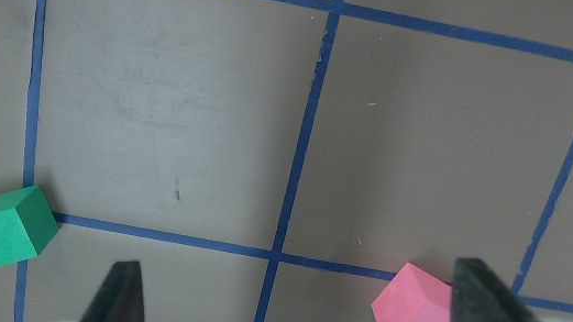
Prompt: Which edge of the image, left or right, should be trimmed inward to remove the pink cube at [411, 309] while keeping the green cube at [11, 229]?
Response: Right.

Prompt: Seen from the camera, which direction should I sweep my arm to get from the pink cube at [411, 309] over to the green cube at [11, 229]: right or left?
Response: Left.

